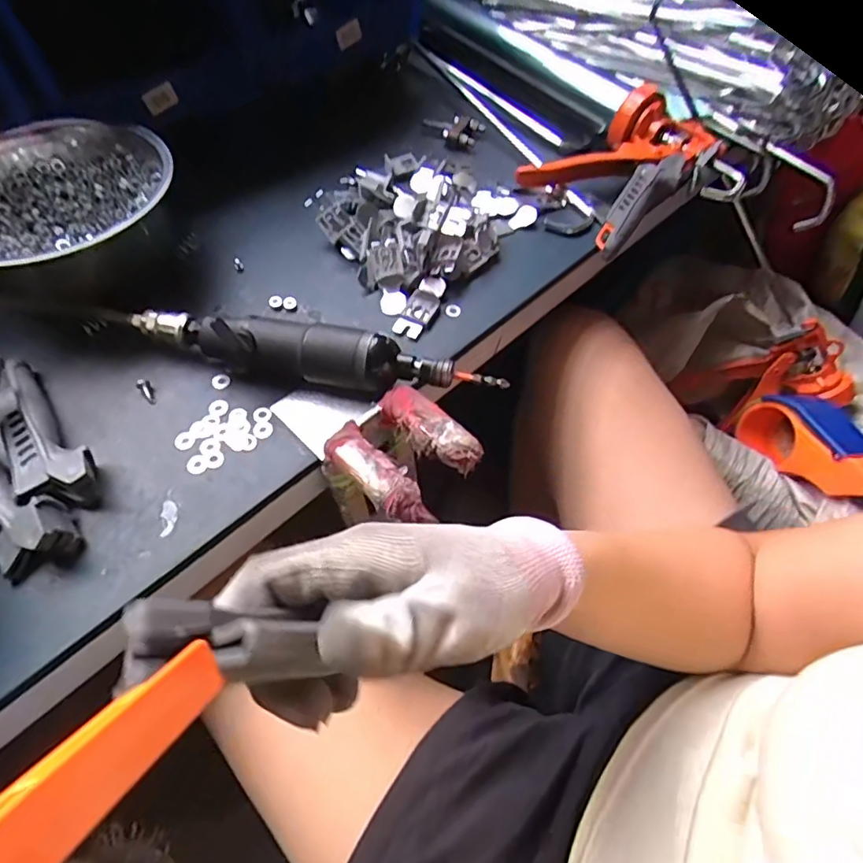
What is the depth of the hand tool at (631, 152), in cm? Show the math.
Edge pixels: (526, 188), (653, 84)
Actual size across the view ~ 15.6 cm
Apparent size = sqrt((653 - 526)**2 + (188 - 84)**2) = 164 px
Focal length ~ 520 px
Distance = focal length * actual size / apparent size = 520 * 15.6 / 164 = 49.5 cm
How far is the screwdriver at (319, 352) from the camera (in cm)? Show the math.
Edge pixels: (128, 321), (508, 388)
Actual size across the view ~ 26.9 cm
Apparent size = sqrt((508 - 128)**2 + (388 - 321)**2) = 386 px
Distance = focal length * actual size / apparent size = 520 * 26.9 / 386 = 36.2 cm
